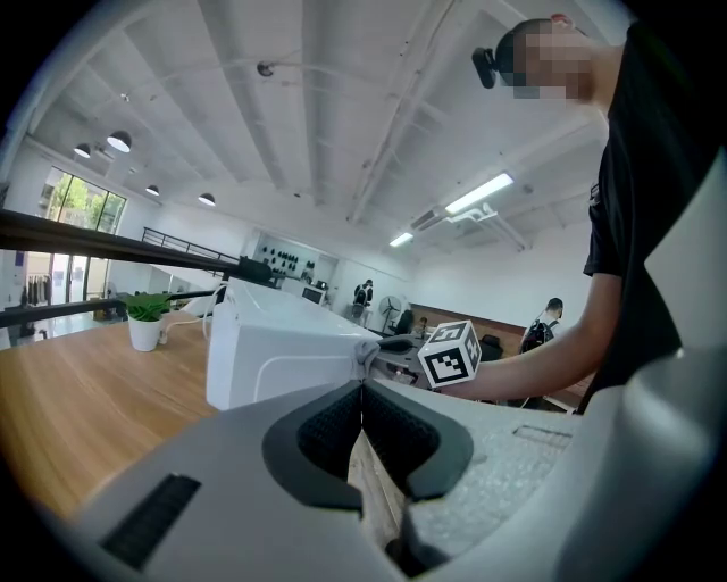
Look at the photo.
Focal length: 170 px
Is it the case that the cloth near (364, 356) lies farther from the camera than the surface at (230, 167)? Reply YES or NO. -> NO
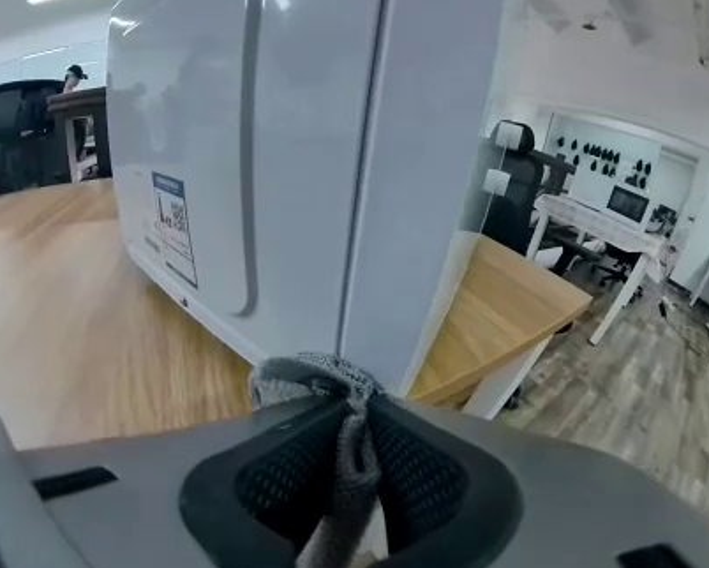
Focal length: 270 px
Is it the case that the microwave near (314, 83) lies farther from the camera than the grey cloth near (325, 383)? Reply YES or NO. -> NO
